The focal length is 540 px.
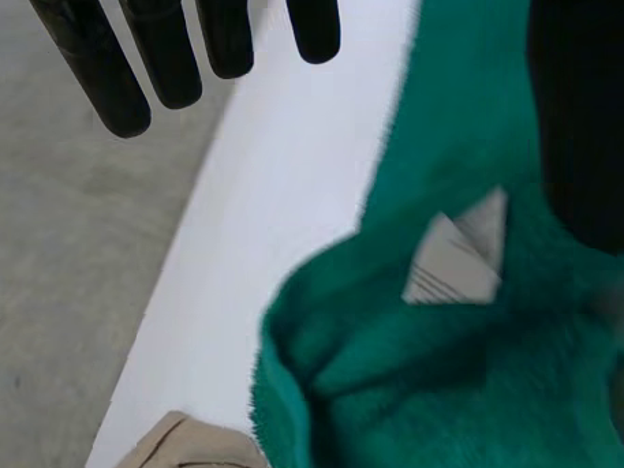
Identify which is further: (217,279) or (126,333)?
(126,333)

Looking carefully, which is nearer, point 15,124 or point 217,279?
point 217,279

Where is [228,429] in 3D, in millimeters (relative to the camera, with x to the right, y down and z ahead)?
(-52, 122, 339)

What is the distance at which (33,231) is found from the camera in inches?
23.48

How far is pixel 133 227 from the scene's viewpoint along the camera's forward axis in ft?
2.150

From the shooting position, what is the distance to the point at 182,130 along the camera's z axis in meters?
0.701

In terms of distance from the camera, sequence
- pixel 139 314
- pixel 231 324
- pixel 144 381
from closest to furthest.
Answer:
pixel 231 324
pixel 144 381
pixel 139 314

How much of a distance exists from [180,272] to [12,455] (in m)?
0.256

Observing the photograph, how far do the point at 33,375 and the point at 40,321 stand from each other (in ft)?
0.191

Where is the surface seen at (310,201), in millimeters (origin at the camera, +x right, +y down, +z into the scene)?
(-1, -24, 385)

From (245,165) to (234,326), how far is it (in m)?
0.198

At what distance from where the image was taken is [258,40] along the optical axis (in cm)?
74.4

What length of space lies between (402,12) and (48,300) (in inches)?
18.95

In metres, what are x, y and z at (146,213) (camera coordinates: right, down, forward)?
(-0.205, -0.026, 0.666)

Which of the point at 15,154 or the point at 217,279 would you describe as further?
the point at 15,154

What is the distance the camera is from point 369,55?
401mm

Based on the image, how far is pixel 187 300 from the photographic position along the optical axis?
527 mm

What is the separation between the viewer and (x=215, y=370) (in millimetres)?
404

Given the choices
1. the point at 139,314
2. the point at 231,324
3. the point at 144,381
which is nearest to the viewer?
the point at 231,324

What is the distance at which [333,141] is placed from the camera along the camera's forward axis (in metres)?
0.392

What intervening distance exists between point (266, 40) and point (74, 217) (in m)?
0.333

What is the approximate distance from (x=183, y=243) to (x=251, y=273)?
0.235m

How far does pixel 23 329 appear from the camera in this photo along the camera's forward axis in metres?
0.584
